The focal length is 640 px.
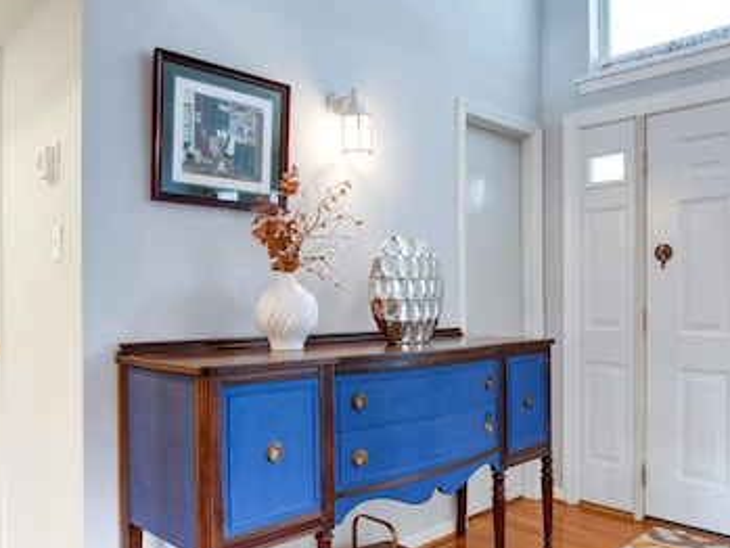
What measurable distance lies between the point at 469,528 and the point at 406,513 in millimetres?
496

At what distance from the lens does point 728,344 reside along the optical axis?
294cm

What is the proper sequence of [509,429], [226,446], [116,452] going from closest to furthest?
[226,446] < [116,452] < [509,429]

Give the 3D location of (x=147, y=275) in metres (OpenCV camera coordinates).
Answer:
(-0.67, 0.00, 1.98)

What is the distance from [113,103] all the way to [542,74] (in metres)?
2.53

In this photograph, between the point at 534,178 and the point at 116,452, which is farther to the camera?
the point at 534,178

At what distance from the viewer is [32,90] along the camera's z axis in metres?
2.23

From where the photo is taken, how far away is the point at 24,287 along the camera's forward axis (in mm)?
2291

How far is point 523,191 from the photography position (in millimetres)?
3604

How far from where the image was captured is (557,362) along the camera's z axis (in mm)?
3494

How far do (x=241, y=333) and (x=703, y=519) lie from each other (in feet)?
7.75

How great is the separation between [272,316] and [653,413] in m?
2.13

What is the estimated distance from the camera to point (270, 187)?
2283mm

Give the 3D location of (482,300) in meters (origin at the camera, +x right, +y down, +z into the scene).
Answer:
(0.61, 0.14, 3.35)

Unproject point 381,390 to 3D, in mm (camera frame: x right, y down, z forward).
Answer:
(52, 358, 1971)

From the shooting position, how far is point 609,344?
3317mm

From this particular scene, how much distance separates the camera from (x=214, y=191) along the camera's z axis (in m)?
2.13

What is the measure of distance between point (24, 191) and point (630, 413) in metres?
2.90

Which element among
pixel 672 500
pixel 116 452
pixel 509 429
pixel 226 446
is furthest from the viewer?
pixel 672 500

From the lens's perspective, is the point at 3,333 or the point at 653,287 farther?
the point at 653,287

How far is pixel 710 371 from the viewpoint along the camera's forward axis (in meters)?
2.99

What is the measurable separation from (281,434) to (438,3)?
87.2 inches

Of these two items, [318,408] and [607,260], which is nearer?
[318,408]
